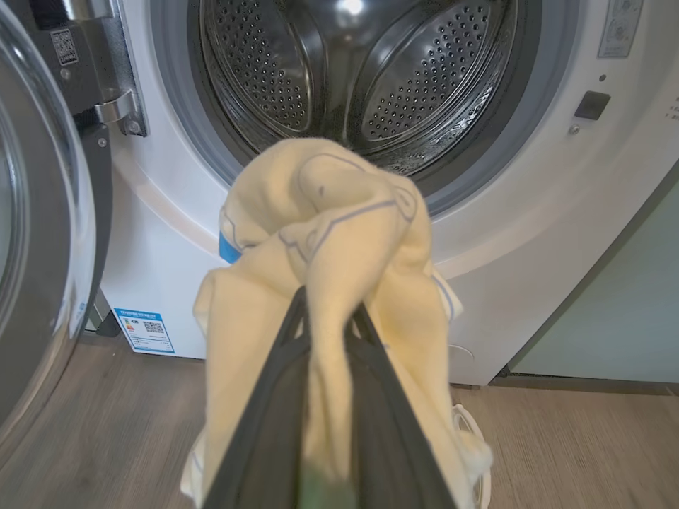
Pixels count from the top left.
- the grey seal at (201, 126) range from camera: 31cm
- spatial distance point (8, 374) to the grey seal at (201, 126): 23cm
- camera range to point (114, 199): 35cm
